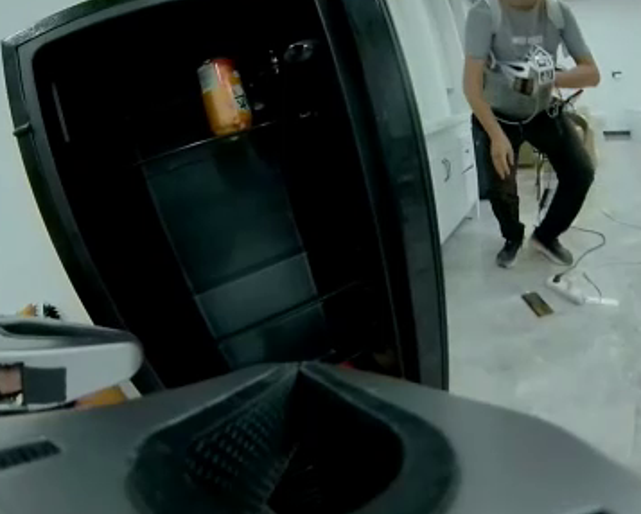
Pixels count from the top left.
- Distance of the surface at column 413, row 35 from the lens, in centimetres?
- I'd say 231.4 centimetres.
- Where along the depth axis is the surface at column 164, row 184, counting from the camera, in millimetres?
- Roughly 475 millimetres from the viewpoint.
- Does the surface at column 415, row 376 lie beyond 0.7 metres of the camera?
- No.
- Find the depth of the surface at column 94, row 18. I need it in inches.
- About 5.9 inches.
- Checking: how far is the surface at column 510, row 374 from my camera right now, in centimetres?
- Close to 81.7 centimetres.
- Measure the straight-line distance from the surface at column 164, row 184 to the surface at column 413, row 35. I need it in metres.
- Roughly 3.183 metres in a straight line.
